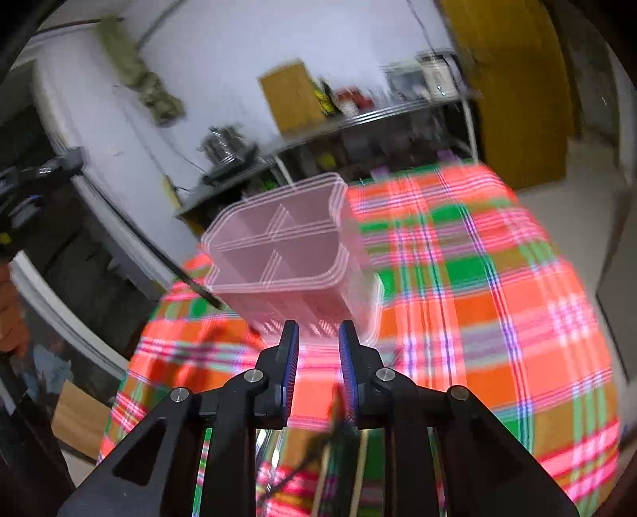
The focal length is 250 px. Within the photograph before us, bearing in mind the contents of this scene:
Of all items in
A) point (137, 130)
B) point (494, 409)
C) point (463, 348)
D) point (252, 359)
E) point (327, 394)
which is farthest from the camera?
point (137, 130)

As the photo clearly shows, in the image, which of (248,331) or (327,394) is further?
(248,331)

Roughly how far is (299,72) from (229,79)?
473 millimetres

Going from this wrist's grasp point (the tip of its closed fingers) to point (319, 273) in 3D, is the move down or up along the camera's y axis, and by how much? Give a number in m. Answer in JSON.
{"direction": "up", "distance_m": 0.030}

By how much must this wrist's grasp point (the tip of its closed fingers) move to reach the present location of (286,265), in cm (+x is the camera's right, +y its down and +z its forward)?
(-2.9, -3.8, 10.0)

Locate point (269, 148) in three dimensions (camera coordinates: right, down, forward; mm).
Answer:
(-260, -652, 1219)

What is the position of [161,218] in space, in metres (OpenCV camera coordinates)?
(-0.910, -0.284, 1.215)

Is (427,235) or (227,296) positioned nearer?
(227,296)

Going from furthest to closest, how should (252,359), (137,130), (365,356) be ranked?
1. (137,130)
2. (252,359)
3. (365,356)

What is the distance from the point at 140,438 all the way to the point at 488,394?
223 millimetres

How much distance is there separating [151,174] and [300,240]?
1460 mm

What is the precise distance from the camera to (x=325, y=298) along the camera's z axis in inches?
7.30

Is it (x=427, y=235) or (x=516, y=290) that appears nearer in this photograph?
(x=516, y=290)

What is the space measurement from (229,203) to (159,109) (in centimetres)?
90.0

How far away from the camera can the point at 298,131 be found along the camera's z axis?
4.244 ft

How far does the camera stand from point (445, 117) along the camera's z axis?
1.17m

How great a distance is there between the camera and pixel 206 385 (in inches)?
10.72

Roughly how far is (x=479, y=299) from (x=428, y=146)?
52.52 inches

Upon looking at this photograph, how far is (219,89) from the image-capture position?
120.9 cm

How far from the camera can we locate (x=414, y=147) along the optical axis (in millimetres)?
1246

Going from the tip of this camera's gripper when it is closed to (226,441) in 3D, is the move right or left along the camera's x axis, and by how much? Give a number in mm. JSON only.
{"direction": "left", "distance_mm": 24}

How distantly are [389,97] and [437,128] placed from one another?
34.3cm

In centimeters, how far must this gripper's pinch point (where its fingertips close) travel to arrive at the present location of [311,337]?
12.8

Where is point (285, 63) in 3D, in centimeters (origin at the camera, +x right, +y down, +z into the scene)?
(-19.0, -124.1, 110.6)

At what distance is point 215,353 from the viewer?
0.31m

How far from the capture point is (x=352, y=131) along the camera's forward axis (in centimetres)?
129.4

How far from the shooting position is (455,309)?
0.22 metres
